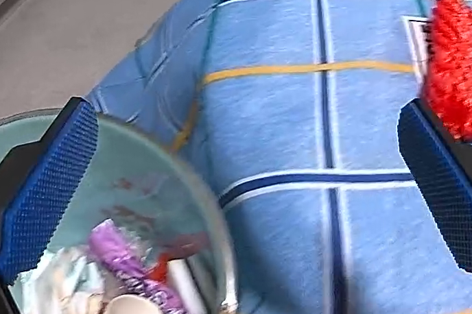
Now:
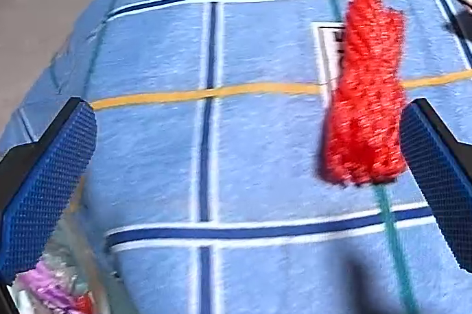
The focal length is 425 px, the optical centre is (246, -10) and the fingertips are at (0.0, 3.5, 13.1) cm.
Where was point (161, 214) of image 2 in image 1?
[292, 162]
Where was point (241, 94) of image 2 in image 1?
[351, 68]
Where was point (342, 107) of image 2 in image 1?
[441, 76]
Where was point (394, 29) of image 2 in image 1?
out of view
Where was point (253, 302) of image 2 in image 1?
[375, 232]
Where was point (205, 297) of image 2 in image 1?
[335, 230]
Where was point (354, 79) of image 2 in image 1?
[448, 56]
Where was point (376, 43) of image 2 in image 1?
[462, 30]
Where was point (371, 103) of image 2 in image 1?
[465, 73]
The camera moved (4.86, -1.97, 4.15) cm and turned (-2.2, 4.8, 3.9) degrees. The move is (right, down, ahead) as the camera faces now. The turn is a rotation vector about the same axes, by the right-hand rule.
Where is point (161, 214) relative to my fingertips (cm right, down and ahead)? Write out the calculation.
Same point in image 1: (292, 162)
Lens distortion: too large to triangulate
Estimated depth ≈ 16.4 cm
Right of the camera ≈ -3.7 cm
Down from the camera ≈ 9.8 cm
From the fingertips = (right, down, depth) - fingertips = (-3.7, 9.8, 16.4) - (0.0, 3.5, 13.1) = (-3.7, 6.3, 3.3) cm
If I closed now, would that point be between the fingertips? no
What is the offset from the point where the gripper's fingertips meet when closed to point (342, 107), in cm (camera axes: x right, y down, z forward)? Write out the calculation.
Same point in image 1: (441, 76)
Lens distortion: large, but it mostly cancels out here
With the camera's turn undone = (441, 76) rotated by (2.2, -4.8, -3.9) degrees = (403, 45)
Parallax in y = 45 - 107 = -62 px
Pixels from centre = 45 - (-10) = 55 px
Depth = (focal length * move down - pixels from centre * move ahead) / parallax = (425 * (-1.97) - 55 * 4.15) / (-62) = (-837.25 - 228.25) / (-62) = -1065.5 / (-62) = 17.2 cm
Right of the camera ≈ 4.1 cm
Down from the camera ≈ 4.9 cm
From the fingertips = (right, down, depth) - fingertips = (4.1, 4.9, 17.2) - (0.0, 3.5, 13.1) = (4.1, 1.4, 4.1) cm
If I closed now, would that point be between the fingertips? no
